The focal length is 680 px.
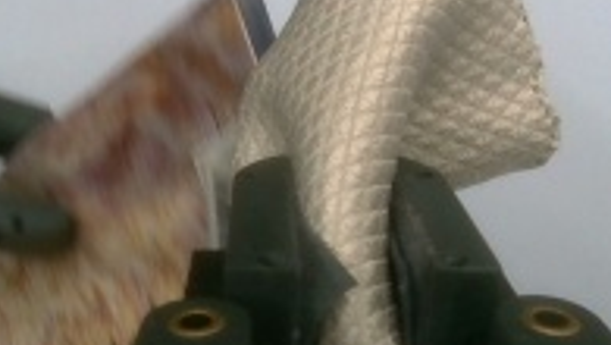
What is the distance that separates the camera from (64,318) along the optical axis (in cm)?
18.3

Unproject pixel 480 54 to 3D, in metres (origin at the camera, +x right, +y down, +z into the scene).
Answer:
(0.024, -0.016, 0.096)

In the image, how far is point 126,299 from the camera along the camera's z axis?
0.556ft

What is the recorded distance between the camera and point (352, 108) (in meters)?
0.085

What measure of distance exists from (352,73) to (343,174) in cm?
1.3

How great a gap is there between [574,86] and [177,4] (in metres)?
0.192

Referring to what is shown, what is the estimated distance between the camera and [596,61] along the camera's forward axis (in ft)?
0.940

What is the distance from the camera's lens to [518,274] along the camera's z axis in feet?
0.773

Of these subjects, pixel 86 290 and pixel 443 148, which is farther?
pixel 86 290

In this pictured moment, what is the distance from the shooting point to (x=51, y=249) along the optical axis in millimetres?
170

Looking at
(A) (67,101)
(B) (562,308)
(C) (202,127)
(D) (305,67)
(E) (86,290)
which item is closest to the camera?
(B) (562,308)

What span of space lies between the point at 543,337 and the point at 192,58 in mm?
96

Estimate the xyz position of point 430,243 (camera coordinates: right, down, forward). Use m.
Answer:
(0.014, 0.008, 0.077)

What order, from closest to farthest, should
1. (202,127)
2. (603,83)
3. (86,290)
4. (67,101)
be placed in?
(202,127), (86,290), (603,83), (67,101)

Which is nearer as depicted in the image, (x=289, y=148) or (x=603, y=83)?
(x=289, y=148)

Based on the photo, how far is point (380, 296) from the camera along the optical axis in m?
0.083

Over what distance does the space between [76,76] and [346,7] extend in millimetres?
262

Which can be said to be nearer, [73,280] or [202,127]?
[202,127]

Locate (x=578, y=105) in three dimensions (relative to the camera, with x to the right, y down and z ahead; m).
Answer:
(0.107, -0.027, 0.274)

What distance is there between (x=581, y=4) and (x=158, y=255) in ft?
0.764

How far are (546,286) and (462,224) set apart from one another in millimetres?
165

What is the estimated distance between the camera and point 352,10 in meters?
0.088

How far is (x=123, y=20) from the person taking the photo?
1.121ft
